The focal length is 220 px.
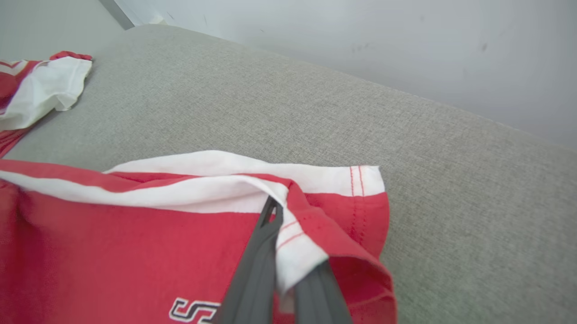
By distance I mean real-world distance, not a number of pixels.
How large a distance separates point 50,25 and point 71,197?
97.7 centimetres

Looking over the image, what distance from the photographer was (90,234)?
13.1cm

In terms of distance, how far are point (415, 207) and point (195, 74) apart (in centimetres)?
23.8

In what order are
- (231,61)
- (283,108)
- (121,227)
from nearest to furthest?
(121,227) < (283,108) < (231,61)

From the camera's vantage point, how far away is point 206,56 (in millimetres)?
257

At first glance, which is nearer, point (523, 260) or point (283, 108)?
point (523, 260)

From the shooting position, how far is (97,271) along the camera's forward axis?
11.9 cm

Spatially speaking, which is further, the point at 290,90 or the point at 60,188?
the point at 290,90

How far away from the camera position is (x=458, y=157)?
0.427 feet

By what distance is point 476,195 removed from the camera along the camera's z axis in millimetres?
116

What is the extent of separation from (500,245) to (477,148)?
0.191ft

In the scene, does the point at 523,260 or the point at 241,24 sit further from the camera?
the point at 241,24

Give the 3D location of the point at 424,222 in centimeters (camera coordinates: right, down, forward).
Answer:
(7.1, 3.2, 11.4)

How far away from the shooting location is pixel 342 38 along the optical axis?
425mm

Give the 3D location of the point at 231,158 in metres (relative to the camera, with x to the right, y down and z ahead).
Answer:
(-0.033, -0.002, 0.135)

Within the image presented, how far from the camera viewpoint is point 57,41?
72.0cm

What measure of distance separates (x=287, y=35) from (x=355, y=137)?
470 millimetres

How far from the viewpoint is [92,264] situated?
12.1 cm

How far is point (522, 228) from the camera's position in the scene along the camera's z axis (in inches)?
4.05

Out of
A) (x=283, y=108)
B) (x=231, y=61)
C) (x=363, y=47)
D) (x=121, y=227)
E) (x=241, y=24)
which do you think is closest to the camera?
(x=121, y=227)

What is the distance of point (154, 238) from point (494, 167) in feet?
0.65

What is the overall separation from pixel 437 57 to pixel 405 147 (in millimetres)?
296

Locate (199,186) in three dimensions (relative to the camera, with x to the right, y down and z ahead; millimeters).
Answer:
(-48, 14, 120)
